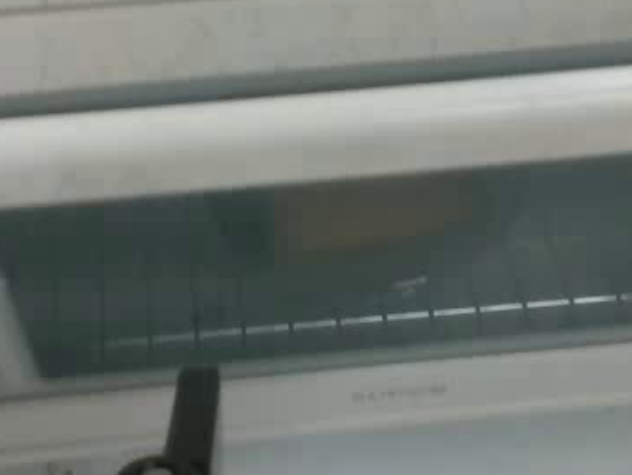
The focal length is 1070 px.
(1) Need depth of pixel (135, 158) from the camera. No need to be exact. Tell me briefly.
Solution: In camera coordinates, pixel (135, 158) has a depth of 11 in.
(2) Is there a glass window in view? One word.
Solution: Yes
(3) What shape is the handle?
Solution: It is a long, straight bar with rounded edges.
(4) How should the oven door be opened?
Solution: Grip the long bar along its top edge and pull it gently outward and down.
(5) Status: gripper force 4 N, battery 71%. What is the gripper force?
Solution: 4 N
